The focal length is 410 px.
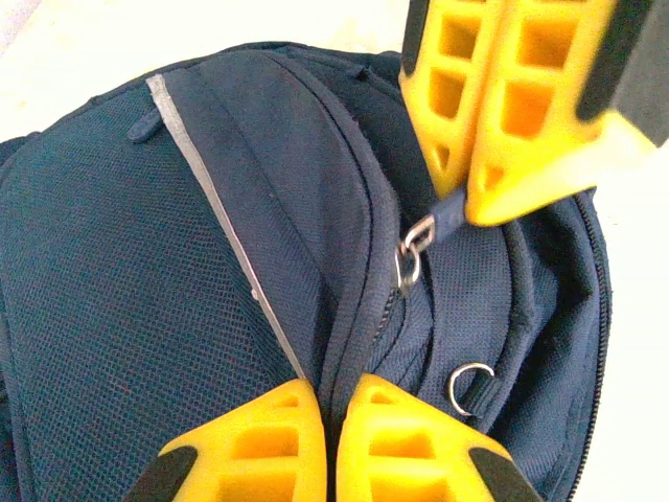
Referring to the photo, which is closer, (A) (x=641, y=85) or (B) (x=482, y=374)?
(A) (x=641, y=85)

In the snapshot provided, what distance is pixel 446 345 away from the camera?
10.4 centimetres

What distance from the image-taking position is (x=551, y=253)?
13.4 centimetres

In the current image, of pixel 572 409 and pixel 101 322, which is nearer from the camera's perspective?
pixel 572 409

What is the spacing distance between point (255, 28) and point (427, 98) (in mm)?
330

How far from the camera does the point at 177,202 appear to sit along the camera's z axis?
0.163 meters

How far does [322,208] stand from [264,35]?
31.1 centimetres

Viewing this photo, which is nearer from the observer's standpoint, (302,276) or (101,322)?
(302,276)

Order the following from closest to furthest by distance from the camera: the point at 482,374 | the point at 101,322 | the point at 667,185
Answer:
1. the point at 482,374
2. the point at 101,322
3. the point at 667,185

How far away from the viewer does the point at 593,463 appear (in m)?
0.174

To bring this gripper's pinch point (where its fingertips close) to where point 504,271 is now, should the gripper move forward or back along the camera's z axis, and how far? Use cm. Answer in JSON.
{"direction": "forward", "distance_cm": 2.0}

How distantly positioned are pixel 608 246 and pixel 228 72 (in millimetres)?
206

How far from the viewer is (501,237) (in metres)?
0.117

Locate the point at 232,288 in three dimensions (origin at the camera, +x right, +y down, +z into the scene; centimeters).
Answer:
(-3.1, 1.1, 13.5)

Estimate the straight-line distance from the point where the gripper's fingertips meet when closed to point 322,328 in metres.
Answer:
0.018

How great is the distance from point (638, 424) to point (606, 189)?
121mm

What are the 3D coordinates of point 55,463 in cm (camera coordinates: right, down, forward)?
(-8.6, 6.6, 12.9)

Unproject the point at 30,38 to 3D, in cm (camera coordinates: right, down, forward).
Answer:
(-34.2, -24.9, 46.9)

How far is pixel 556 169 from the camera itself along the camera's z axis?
82 mm

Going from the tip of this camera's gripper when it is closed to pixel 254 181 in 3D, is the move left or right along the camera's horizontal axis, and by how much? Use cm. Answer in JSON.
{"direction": "left", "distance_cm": 2.5}

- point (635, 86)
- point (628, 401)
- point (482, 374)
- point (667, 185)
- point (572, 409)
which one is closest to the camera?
point (635, 86)

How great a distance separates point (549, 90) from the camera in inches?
2.98

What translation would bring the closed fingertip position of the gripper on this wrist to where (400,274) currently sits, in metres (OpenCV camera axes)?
(0.016, -0.030, 0.000)

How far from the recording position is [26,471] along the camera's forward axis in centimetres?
13.1

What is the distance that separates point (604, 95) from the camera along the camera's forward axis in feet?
0.223

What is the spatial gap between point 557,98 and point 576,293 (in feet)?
0.252

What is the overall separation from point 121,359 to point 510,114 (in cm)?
13.6
